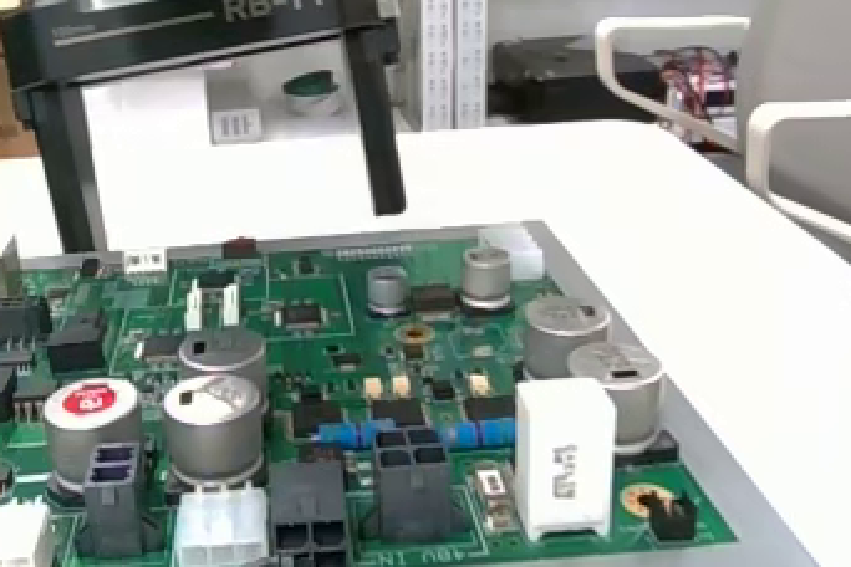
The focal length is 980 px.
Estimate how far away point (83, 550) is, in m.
0.17
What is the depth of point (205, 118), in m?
2.40
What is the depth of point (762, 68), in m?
1.44
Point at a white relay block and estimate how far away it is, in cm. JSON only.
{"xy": [563, 441], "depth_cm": 16.1}
